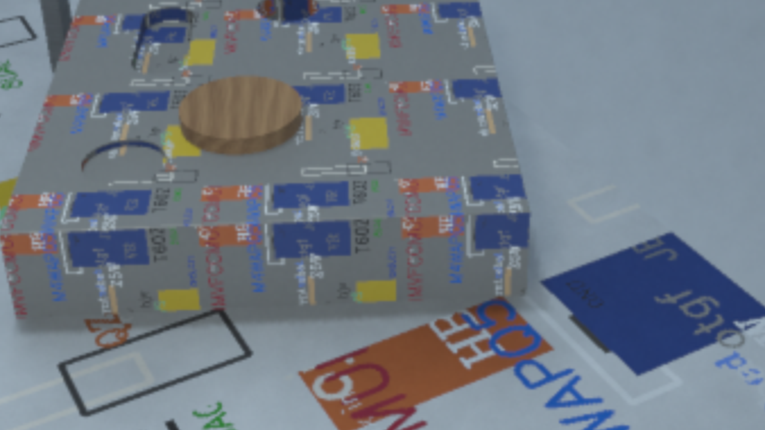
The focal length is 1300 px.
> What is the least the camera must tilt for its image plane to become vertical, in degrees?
36 degrees
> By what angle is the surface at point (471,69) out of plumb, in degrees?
90 degrees
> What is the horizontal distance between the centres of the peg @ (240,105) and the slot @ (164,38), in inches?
4 inches
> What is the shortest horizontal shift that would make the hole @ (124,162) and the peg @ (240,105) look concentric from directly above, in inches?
2 inches
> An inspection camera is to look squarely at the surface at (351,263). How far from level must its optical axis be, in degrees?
0 degrees
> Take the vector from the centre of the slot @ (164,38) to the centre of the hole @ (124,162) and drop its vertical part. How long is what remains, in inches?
4 inches
